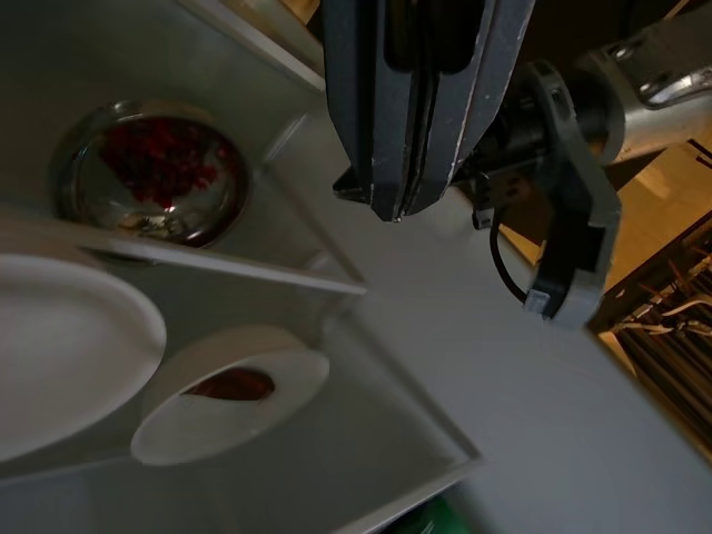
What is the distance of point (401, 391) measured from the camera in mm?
387

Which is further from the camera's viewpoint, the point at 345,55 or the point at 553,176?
the point at 553,176

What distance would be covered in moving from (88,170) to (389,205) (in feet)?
1.165

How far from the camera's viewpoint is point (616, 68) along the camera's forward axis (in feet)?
0.769

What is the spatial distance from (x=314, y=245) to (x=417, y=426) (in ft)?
0.674

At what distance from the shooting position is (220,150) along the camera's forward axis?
393 millimetres

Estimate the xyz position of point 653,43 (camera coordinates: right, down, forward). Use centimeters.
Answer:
(15.6, -12.1, 23.3)

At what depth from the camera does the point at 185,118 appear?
14.28 inches

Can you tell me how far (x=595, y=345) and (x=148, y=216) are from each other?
0.395 m

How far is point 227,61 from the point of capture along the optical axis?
0.400 m

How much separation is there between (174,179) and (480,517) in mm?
386

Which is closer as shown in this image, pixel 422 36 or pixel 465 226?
pixel 422 36

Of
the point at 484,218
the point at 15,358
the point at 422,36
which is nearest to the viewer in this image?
the point at 422,36

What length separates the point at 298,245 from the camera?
471 mm

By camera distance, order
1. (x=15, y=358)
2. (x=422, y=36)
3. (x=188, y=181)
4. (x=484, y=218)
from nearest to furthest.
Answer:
(x=422, y=36) < (x=15, y=358) < (x=484, y=218) < (x=188, y=181)

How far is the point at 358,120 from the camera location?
75 millimetres

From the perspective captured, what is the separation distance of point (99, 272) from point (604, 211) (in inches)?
8.31

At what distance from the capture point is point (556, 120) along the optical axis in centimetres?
21.1

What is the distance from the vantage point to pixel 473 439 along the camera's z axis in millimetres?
349

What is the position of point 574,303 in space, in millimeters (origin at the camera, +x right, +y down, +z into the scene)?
(94, 13, 191)

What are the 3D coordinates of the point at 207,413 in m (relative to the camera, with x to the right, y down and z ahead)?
(-0.124, 0.115, 0.363)

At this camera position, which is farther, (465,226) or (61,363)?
(465,226)

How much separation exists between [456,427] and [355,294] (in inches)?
5.91
